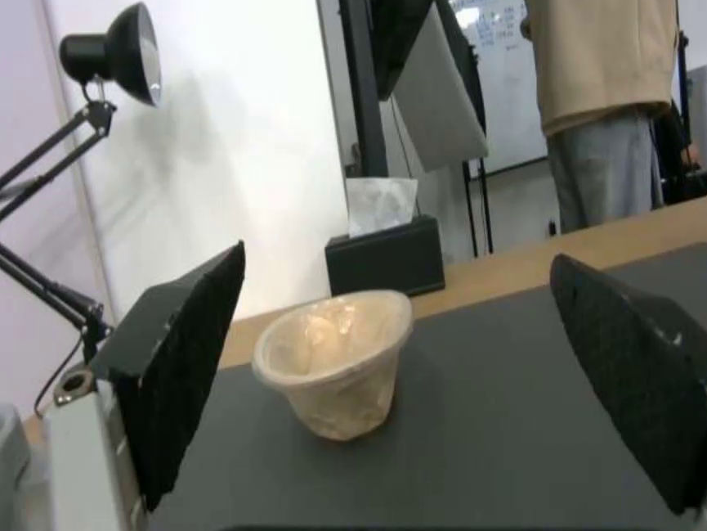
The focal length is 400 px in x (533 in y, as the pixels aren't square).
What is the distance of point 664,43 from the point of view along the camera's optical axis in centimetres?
105.2

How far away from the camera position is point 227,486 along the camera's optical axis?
33.2 cm

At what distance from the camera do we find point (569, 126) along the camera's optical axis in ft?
3.88

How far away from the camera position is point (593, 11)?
1089 mm

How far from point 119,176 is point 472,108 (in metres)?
1.42

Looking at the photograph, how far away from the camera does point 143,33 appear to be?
2.161 ft

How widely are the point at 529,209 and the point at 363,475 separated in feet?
9.54

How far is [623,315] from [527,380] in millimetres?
297

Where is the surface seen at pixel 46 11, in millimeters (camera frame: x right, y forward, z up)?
(-611, 805, 381)

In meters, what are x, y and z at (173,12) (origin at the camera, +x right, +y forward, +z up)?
(-0.362, 0.808, 0.383)

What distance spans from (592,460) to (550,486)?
0.04m

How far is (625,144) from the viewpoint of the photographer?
1.11m

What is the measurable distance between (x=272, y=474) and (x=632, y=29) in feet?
4.11

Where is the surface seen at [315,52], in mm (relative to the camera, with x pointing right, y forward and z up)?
(-75, 811, 325)

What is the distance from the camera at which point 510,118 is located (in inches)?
107.60

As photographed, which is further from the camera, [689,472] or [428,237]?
[428,237]

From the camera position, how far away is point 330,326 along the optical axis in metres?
0.45

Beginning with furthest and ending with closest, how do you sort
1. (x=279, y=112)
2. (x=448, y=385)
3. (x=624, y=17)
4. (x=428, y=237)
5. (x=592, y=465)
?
(x=624, y=17)
(x=279, y=112)
(x=428, y=237)
(x=448, y=385)
(x=592, y=465)

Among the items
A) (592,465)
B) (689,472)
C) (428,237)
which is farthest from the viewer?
(428,237)

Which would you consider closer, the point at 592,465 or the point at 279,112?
the point at 592,465

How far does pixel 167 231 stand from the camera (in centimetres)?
85.4

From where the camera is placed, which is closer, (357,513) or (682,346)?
(682,346)

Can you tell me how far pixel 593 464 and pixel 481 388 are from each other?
122mm
